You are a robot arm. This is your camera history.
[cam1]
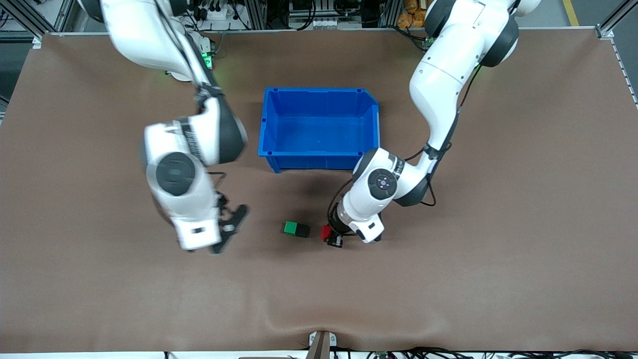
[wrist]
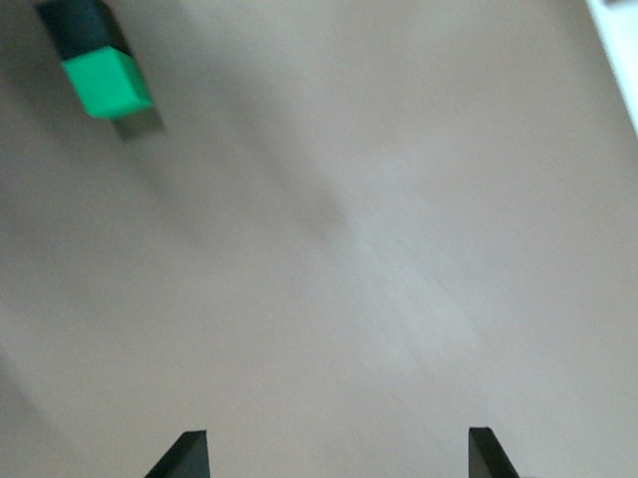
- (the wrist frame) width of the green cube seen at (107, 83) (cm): 4
